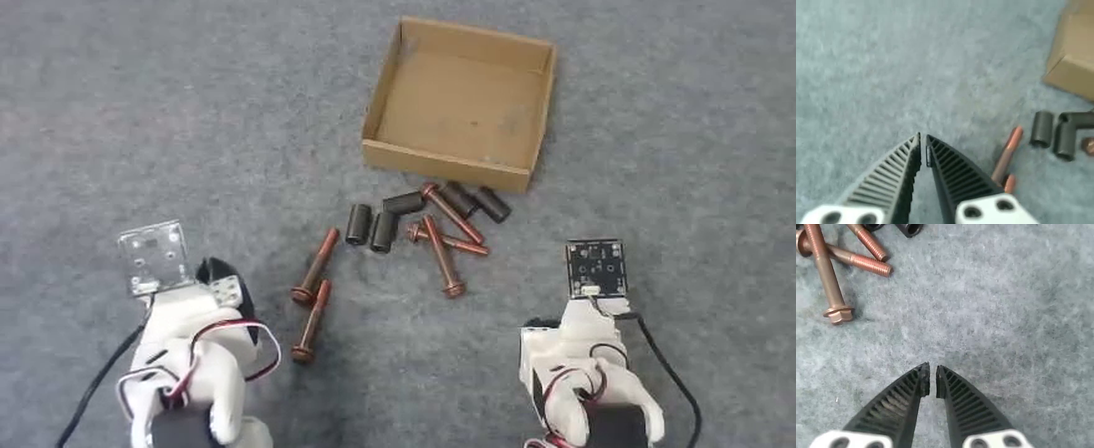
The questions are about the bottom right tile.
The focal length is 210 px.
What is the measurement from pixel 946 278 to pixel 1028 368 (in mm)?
90

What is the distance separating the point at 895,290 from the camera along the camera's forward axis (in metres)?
0.162

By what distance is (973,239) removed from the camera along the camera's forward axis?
16.8cm

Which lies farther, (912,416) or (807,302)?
(807,302)

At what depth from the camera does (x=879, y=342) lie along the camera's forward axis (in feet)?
0.506

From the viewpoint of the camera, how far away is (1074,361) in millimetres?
147

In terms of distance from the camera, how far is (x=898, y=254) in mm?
167

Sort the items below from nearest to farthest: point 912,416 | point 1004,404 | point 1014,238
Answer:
point 912,416 < point 1004,404 < point 1014,238

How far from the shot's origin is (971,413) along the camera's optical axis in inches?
3.54

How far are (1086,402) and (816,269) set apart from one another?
0.222 metres

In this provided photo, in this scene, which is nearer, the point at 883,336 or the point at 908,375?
the point at 908,375

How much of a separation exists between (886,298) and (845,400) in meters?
0.079

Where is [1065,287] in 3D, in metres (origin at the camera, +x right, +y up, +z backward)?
(0.086, 0.036, -0.156)

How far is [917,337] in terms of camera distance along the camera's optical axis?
0.154 m

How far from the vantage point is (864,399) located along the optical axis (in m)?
0.147

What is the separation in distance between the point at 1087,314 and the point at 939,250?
0.397 ft

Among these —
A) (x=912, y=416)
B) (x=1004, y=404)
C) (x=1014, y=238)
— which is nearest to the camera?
(x=912, y=416)

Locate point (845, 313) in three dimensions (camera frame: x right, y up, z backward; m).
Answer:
(-0.073, 0.016, -0.148)

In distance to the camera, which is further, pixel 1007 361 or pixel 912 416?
pixel 1007 361

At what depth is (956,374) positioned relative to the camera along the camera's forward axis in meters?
0.117

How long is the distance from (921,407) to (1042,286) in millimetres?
125

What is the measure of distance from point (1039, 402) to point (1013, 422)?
2.2cm

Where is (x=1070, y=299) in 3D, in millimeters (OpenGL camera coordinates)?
(89, 27, -155)
